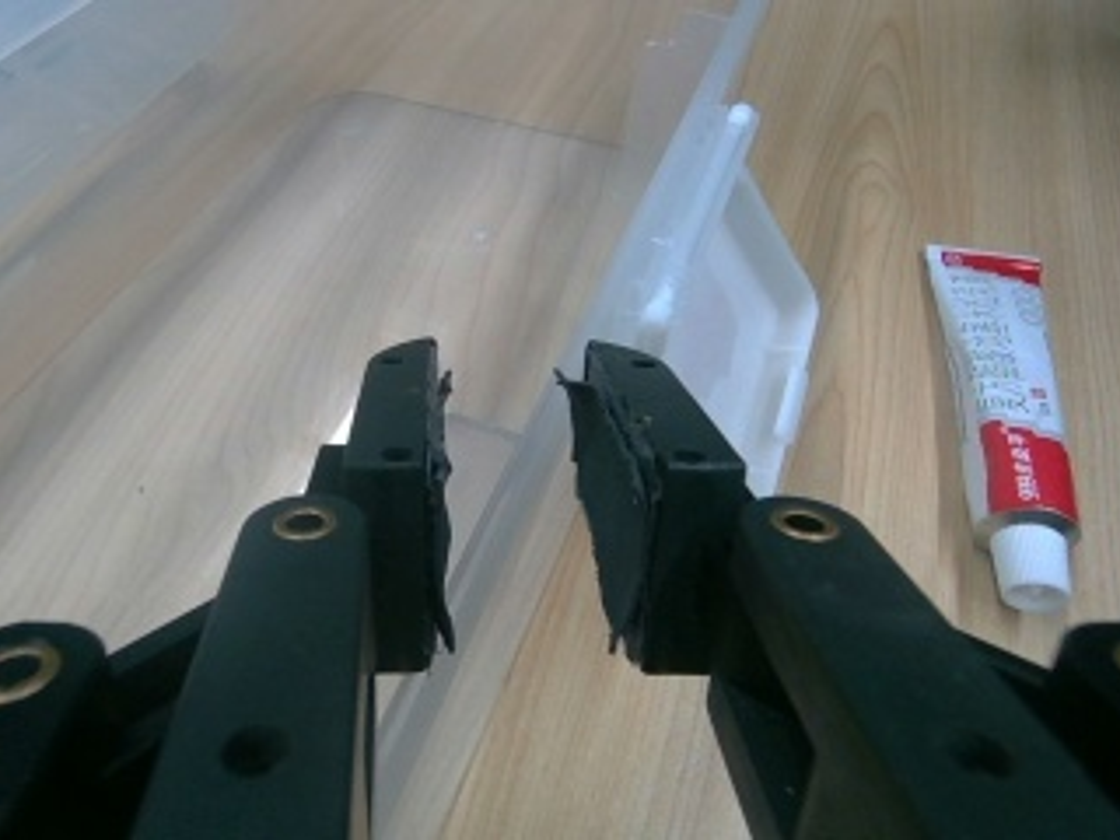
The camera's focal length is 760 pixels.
- greater camera distance (the white cap, the box at column 54, row 320): the box
- est. length of the white cap: 2.1 cm
